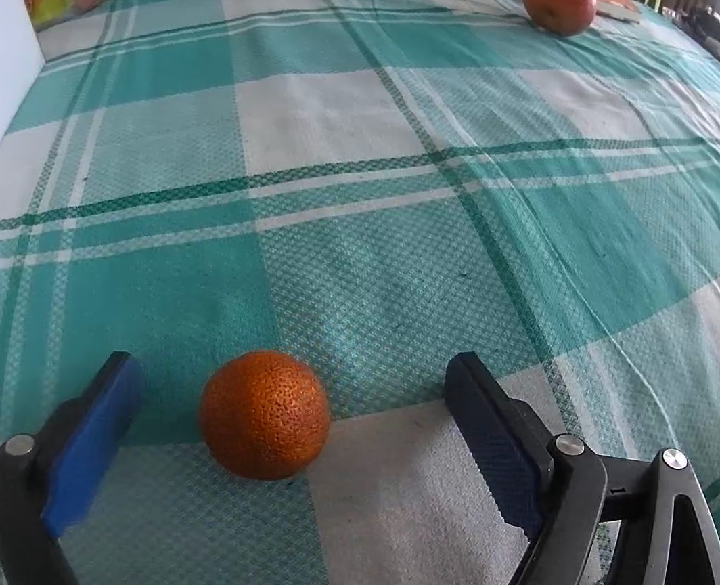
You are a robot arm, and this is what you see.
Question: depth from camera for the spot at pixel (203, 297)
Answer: 0.128 metres

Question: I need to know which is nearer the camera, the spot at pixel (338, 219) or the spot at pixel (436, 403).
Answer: the spot at pixel (436, 403)

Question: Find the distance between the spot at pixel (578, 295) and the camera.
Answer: 0.143 metres

